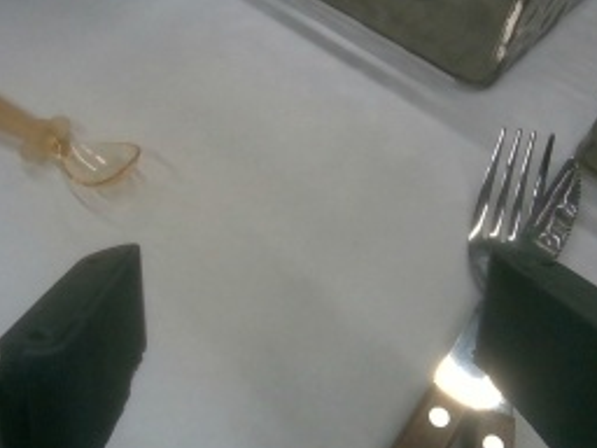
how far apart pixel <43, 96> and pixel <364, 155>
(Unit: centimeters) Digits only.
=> 15.7
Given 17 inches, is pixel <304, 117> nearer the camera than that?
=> yes
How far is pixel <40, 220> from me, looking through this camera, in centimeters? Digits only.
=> 20.4
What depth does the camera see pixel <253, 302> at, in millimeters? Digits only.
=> 185
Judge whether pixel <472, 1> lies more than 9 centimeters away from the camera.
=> yes
